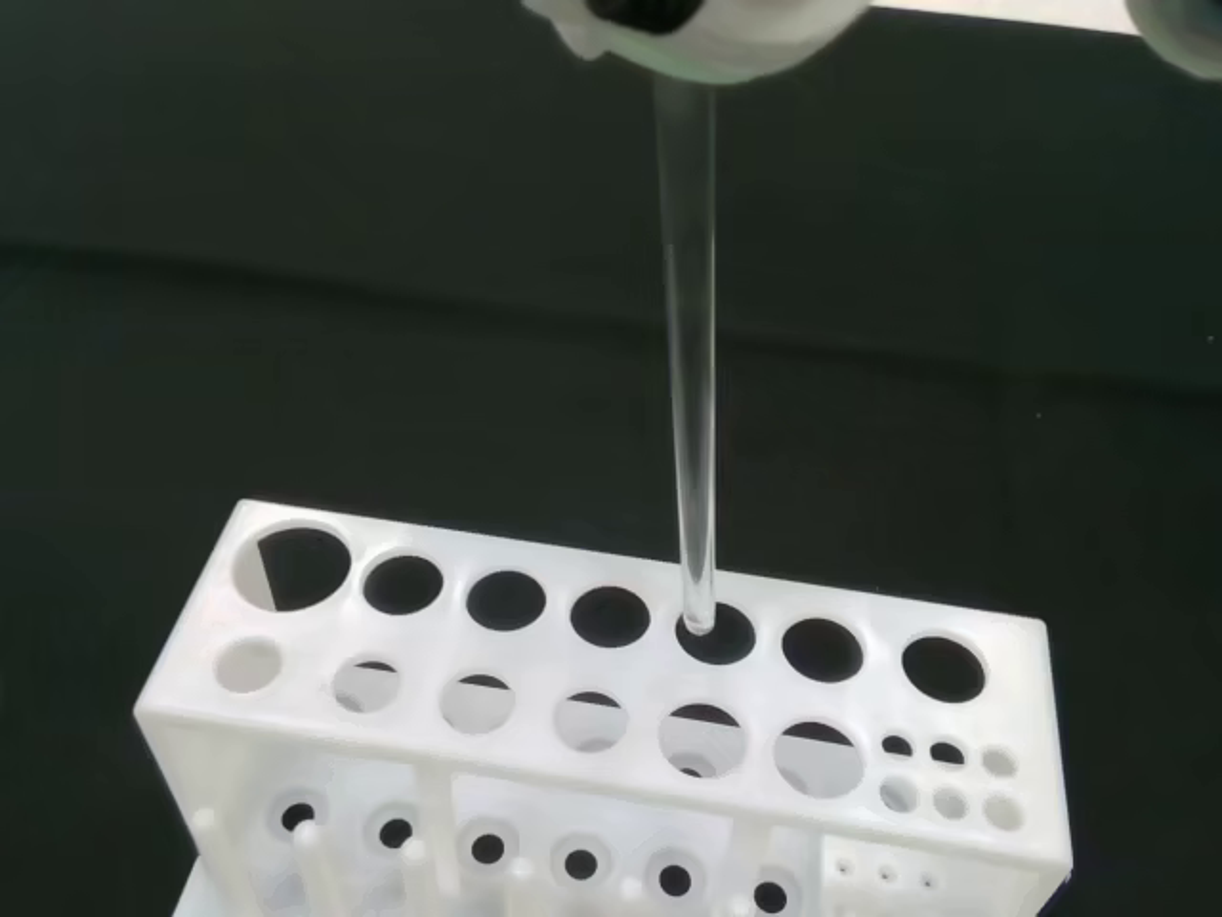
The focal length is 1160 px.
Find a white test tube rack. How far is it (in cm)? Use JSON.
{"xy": [575, 763], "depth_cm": 28.0}
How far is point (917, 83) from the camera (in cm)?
68.7
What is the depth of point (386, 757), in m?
0.285
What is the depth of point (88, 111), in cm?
62.1
